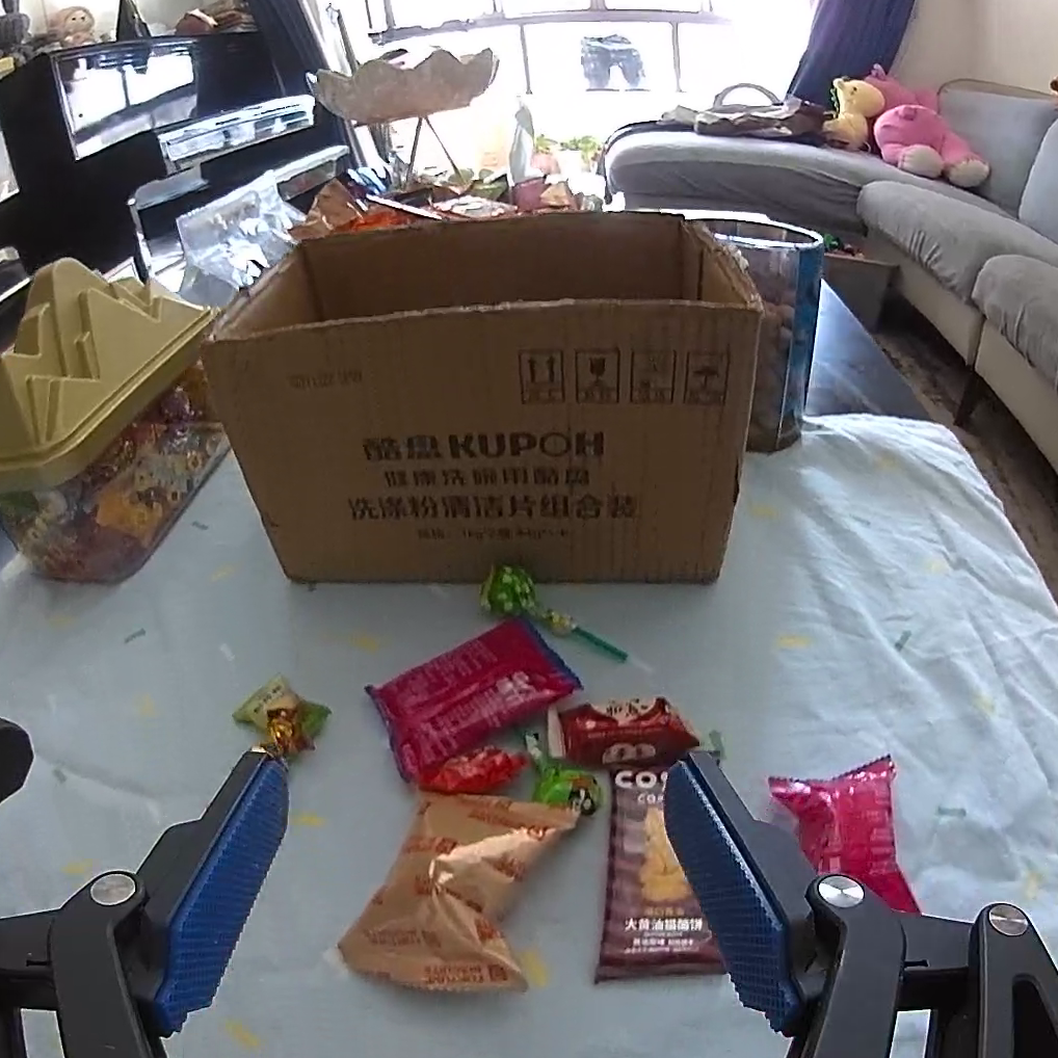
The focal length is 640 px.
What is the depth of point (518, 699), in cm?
25.7
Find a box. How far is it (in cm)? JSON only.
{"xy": [446, 401], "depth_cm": 24.9}
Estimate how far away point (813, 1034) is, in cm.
4.9
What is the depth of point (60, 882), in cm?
22.5
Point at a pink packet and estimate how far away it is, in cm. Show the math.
Location: (480, 687)
Opposite edges: (389, 734), (549, 649)
Span in pixels = sqrt((549 - 389)^2 + (734 - 649)^2) = 181 px
Actual span: about 7.8 cm
Depth = focal length * actual span / span in pixels = 640 * 7.8 / 181 = 27.6 cm
